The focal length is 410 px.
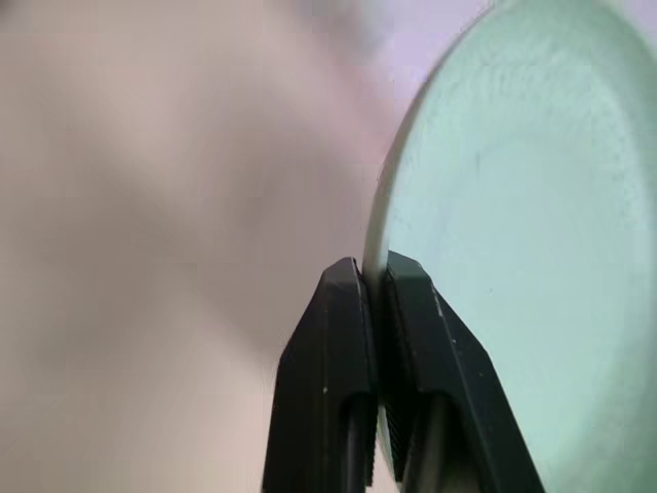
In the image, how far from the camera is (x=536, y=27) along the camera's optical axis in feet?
0.42

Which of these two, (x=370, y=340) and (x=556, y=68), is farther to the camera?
(x=556, y=68)

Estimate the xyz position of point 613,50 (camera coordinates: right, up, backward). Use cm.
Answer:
(10.7, 7.2, -14.8)

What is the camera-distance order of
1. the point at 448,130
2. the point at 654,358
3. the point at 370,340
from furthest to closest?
the point at 654,358 → the point at 448,130 → the point at 370,340

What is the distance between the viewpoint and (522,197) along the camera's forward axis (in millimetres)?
142

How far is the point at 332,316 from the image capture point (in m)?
0.07

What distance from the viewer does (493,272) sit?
133mm

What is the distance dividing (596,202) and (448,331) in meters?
0.14

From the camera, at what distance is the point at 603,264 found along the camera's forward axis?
169mm

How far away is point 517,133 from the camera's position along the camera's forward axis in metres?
0.14

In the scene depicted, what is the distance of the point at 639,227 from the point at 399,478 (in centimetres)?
17.5

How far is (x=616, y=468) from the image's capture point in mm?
154

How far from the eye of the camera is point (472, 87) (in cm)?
12.2

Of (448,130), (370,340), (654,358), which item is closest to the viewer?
(370,340)

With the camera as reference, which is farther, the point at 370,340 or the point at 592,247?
the point at 592,247

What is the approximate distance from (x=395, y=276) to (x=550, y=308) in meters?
0.10

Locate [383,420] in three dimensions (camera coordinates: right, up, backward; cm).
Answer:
(1.1, -3.2, -7.3)

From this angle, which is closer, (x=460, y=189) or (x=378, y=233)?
(x=378, y=233)

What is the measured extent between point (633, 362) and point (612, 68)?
0.12 m

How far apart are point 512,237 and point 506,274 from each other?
0.01 m

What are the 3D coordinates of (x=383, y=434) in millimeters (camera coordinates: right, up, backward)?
(11, -35, -74)

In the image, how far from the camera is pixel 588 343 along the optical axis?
0.16 m

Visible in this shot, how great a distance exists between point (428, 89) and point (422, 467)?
0.249ft
